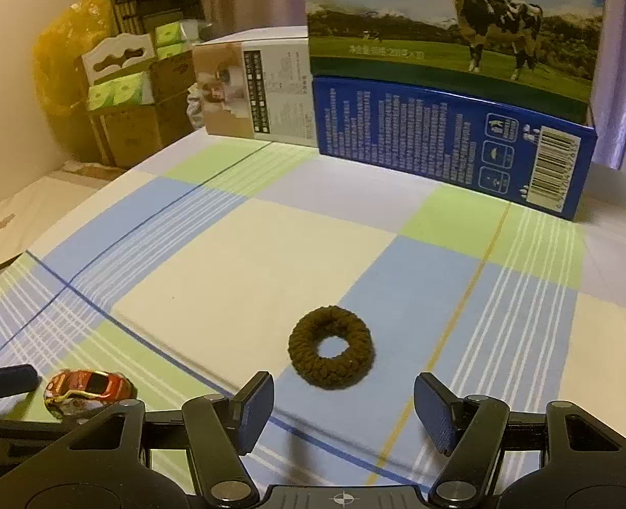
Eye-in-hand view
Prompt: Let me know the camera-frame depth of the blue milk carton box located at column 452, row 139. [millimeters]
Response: 324 mm.

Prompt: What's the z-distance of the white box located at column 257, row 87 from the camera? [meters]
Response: 0.423 m.

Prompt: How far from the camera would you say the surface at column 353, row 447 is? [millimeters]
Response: 165 mm.

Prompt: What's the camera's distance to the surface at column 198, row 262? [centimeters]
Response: 28.9 cm.

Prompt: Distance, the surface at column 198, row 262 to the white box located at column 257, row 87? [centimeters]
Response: 24.4 cm.

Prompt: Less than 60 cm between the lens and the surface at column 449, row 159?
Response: Yep.

